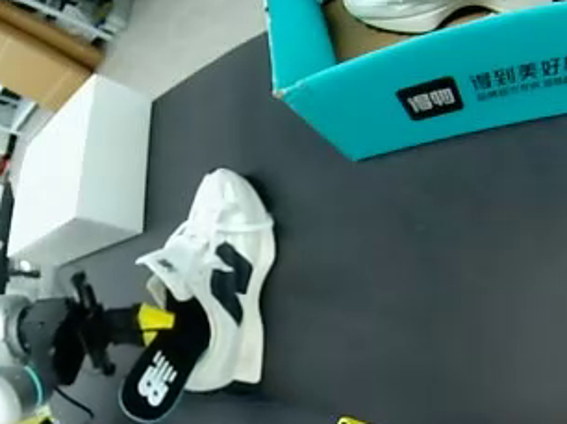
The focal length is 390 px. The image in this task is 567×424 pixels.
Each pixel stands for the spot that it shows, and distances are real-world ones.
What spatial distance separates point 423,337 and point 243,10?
7.113 feet

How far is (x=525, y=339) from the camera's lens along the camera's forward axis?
304 mm

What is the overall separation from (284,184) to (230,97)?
0.212 meters

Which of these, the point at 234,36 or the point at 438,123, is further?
the point at 234,36

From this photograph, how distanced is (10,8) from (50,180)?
2992mm

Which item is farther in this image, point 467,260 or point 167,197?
point 167,197

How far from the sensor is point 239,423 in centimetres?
44.6

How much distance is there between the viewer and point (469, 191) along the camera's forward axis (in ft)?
1.240

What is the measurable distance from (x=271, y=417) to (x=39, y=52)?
3496 millimetres

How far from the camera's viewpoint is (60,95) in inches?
128.51

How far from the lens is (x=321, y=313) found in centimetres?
43.4

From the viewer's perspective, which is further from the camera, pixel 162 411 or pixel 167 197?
pixel 167 197

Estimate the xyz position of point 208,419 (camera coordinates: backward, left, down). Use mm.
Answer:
(-475, 95, 282)

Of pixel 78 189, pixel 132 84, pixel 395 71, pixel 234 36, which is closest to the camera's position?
pixel 395 71

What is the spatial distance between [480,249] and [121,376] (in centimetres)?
60.0

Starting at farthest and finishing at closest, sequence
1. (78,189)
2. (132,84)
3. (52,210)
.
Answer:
1. (132,84)
2. (52,210)
3. (78,189)

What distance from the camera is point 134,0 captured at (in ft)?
10.205

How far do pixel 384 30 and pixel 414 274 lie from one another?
31.7 cm

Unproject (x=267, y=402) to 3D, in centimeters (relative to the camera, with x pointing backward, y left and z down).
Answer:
(-43.5, 1.3, 22.8)

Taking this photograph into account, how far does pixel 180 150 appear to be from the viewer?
673 millimetres

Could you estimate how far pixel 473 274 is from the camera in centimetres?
35.3

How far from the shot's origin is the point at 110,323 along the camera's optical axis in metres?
0.404

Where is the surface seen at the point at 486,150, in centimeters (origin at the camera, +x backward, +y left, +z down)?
(-37.7, -21.8, -7.3)
